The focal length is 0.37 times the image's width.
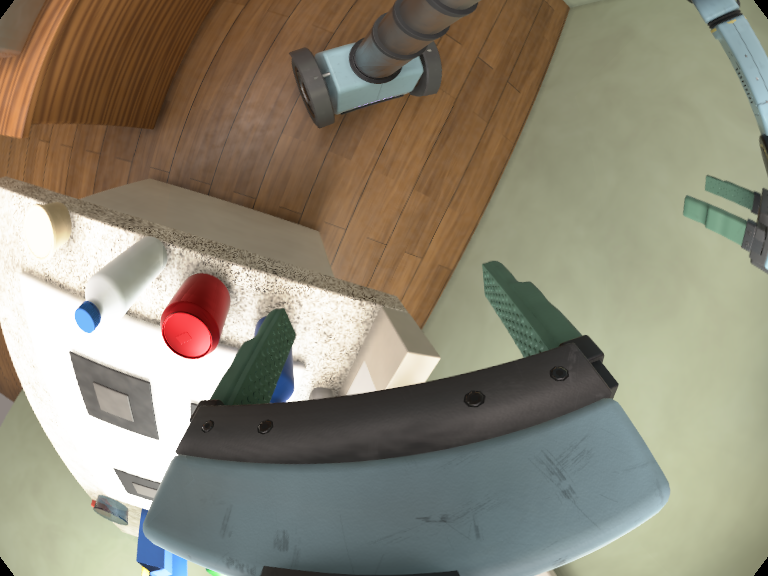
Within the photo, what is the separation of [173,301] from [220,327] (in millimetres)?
82

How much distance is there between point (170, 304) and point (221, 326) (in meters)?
0.09

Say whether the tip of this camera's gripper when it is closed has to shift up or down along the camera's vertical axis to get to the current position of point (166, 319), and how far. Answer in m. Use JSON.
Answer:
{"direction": "down", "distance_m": 0.036}

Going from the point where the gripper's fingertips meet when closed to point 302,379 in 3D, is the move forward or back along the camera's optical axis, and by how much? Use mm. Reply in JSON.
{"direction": "forward", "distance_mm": 436}

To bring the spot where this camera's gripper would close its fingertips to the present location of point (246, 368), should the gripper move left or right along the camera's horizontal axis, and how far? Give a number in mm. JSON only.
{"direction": "left", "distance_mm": 58}

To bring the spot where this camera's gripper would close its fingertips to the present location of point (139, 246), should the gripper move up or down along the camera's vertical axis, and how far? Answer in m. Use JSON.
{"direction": "up", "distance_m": 0.071}

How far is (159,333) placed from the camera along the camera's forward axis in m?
0.42

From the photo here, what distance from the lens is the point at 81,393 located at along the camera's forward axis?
0.38 meters

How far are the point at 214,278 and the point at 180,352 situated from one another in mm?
137

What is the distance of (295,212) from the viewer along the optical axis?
4.238 ft

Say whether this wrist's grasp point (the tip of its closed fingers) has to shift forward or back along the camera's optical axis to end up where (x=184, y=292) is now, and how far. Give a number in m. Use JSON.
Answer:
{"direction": "forward", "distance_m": 0.195}

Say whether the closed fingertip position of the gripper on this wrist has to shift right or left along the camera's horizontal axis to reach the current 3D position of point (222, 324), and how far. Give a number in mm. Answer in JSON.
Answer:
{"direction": "left", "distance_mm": 248}

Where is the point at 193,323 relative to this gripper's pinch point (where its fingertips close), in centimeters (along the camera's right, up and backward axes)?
(-26.5, -4.2, -17.8)

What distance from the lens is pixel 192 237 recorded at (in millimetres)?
442

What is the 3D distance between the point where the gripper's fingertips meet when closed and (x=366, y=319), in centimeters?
41.9

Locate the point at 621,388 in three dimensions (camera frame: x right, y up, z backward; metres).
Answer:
(0.821, -0.347, -0.689)

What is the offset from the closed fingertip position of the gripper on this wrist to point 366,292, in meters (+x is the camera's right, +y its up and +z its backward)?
(-0.036, -0.002, -0.438)

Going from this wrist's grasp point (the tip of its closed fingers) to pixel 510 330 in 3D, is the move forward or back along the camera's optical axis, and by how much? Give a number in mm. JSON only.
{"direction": "back", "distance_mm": 38}

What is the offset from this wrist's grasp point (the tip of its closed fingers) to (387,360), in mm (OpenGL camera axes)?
(6, -119, -330)

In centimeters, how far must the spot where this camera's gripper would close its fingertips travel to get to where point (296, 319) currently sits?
40.6
